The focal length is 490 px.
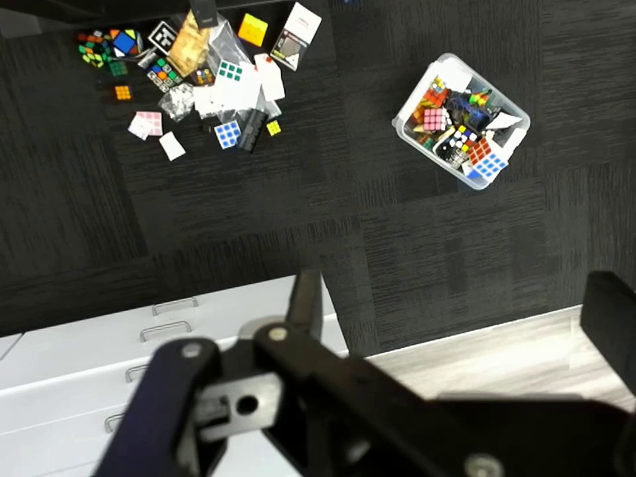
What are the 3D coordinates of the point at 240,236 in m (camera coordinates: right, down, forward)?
(-0.230, -0.007, 1.496)

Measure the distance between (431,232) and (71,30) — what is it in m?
1.140

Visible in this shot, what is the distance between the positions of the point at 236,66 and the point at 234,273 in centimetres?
60.4

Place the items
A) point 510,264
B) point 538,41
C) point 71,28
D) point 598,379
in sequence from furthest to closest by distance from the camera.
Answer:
point 598,379 > point 510,264 > point 538,41 > point 71,28

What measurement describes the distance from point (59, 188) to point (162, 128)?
0.320m

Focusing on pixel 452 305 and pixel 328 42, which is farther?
pixel 452 305

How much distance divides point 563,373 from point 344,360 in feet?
6.763

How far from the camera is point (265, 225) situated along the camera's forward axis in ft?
4.907

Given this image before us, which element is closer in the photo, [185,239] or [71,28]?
[71,28]

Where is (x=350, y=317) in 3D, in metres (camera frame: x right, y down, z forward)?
(0.112, 0.264, 1.629)

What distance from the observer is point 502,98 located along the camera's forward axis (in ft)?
4.280

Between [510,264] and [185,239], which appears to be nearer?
[185,239]

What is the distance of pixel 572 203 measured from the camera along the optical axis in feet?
5.305

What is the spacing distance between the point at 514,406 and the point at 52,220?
1529mm

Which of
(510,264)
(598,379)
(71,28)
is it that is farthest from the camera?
(598,379)

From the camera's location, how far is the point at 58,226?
1.419 metres

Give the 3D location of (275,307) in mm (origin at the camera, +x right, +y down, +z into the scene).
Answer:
(-105, 174, 1247)

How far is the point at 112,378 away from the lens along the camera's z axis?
3.476 ft

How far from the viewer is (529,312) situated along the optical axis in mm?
1722

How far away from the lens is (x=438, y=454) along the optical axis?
70 mm

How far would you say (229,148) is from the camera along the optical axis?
140.8 centimetres

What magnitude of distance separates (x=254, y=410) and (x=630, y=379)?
101mm

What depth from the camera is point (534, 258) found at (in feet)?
5.443
